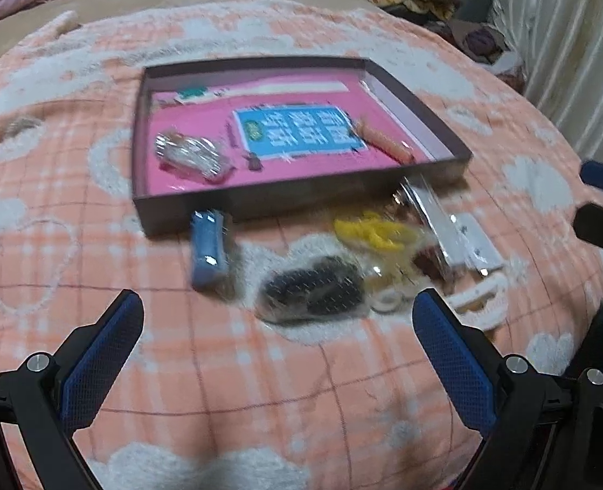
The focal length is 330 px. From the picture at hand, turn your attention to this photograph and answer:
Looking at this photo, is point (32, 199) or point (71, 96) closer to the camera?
point (32, 199)

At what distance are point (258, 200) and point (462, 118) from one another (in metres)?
0.35

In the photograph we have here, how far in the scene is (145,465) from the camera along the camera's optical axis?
145mm

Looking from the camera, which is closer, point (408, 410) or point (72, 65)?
point (408, 410)

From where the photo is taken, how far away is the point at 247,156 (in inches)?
11.32

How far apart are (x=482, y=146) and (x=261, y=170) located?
290 millimetres

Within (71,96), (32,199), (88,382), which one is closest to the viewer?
(88,382)

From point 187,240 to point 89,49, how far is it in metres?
0.48

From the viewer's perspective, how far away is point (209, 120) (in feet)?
1.03

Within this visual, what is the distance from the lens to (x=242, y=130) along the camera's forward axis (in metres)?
0.31

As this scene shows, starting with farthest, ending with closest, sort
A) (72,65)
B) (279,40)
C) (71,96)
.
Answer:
(279,40), (72,65), (71,96)

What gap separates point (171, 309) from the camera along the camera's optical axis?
19.8 cm

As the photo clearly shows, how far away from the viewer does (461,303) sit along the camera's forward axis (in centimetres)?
20.9

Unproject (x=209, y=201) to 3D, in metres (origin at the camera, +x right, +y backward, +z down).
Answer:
(-0.061, -0.216, -0.028)

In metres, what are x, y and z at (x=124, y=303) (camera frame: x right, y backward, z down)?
(-0.058, -0.098, 0.021)

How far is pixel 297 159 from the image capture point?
11.56 inches

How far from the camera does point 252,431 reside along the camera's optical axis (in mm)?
168

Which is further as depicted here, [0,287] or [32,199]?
[32,199]

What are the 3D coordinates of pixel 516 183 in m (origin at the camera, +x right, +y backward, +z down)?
(0.261, -0.335, -0.065)

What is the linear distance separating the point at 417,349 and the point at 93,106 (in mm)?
395

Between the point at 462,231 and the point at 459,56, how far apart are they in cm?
56.6

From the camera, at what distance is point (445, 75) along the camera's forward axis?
0.51 m

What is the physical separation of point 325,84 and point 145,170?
0.870 ft
